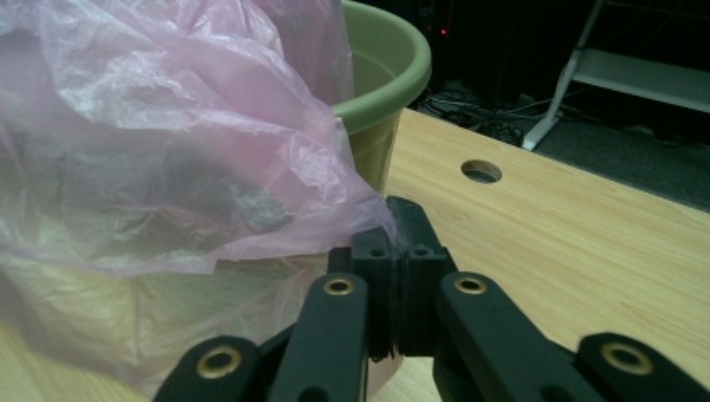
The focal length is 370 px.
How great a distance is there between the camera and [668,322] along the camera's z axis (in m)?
0.293

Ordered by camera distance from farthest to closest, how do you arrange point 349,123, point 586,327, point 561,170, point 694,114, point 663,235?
point 694,114 → point 561,170 → point 663,235 → point 586,327 → point 349,123

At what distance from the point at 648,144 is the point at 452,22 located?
44.87 inches

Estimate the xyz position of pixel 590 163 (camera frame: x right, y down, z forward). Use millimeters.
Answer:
(1053, -168, 1614)

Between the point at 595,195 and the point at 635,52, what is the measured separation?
5.454 feet

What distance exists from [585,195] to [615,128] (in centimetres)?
183.2

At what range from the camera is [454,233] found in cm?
36.3

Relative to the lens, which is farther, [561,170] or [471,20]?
[471,20]

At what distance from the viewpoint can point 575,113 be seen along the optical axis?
1927mm

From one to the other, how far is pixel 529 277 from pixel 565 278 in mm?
32

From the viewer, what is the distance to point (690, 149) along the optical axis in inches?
67.54

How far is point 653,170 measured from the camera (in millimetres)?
1589

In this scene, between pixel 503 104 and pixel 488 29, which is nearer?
pixel 488 29

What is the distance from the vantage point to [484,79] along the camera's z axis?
1.793 m

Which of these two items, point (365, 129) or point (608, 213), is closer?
point (365, 129)

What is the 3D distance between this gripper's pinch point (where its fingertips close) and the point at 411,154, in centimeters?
36.6

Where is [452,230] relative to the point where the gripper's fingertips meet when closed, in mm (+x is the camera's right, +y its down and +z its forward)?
(90, 23, 253)

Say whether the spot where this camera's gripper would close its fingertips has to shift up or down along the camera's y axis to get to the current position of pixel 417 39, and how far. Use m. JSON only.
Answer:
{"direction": "up", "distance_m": 0.095}

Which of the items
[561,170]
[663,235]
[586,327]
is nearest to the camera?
[586,327]

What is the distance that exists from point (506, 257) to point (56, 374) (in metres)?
0.366

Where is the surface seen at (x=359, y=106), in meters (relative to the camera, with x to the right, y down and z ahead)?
(0.002, -0.036, 0.138)

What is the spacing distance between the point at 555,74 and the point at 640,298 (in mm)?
1831

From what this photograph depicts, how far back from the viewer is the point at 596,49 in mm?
1632

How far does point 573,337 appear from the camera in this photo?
281mm

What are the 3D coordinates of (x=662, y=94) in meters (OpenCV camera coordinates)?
(1.317, -0.454, 1.545)

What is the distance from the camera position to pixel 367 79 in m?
0.263
